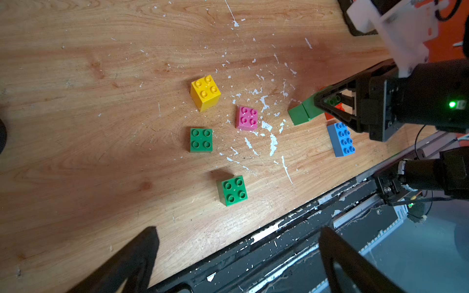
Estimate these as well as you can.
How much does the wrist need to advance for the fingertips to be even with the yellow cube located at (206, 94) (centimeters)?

17 cm more.

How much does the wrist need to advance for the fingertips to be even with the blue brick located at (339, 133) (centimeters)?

23 cm more.

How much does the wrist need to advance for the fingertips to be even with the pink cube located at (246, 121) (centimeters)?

19 cm more.

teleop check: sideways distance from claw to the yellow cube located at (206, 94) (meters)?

Just about 0.04 m to the left.

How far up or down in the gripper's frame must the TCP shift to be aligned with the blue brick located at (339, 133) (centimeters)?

You'd move 4 cm down.

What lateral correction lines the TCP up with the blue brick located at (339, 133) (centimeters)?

Best guess: 20 cm to the right.

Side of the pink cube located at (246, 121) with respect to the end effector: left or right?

Should be right.

